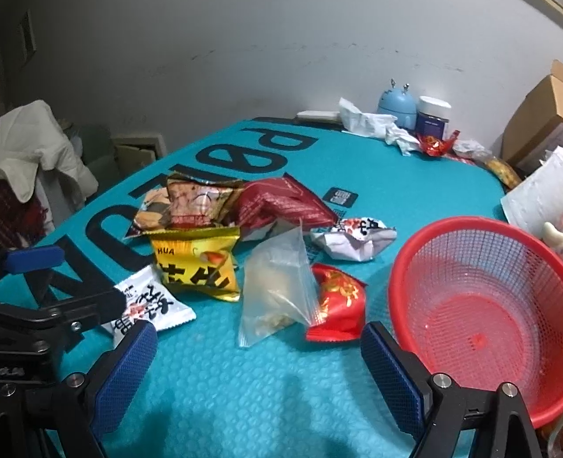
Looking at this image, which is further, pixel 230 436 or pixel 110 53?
pixel 110 53

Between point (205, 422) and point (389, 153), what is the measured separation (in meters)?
0.467

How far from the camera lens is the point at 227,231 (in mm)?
192

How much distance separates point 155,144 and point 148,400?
39.09 inches

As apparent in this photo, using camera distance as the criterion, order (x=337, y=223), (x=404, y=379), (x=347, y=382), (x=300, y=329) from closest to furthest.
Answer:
(x=404, y=379) → (x=347, y=382) → (x=300, y=329) → (x=337, y=223)

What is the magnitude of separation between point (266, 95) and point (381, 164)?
1.298 feet

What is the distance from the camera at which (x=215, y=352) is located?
178 millimetres

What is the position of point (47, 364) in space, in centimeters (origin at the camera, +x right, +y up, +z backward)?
(-9.3, -5.4, -6.8)

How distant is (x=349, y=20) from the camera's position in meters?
0.449

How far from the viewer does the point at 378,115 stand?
48.1 cm

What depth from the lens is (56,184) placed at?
1.853 ft

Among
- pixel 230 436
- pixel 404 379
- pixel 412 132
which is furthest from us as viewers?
pixel 412 132

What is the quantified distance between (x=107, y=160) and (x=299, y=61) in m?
0.899

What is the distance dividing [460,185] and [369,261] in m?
0.246

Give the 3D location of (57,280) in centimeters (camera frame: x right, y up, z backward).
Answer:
(-25.4, -5.5, -22.6)

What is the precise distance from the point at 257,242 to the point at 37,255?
20.2 centimetres

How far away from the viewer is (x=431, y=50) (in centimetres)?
40.9

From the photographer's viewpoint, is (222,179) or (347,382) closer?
(347,382)

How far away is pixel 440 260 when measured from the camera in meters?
0.202

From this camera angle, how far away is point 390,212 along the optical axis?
30.9cm

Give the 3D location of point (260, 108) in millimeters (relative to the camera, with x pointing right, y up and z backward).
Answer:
(-51, 325, -679)

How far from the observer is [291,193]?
0.851 feet

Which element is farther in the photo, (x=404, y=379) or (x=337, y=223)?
(x=337, y=223)
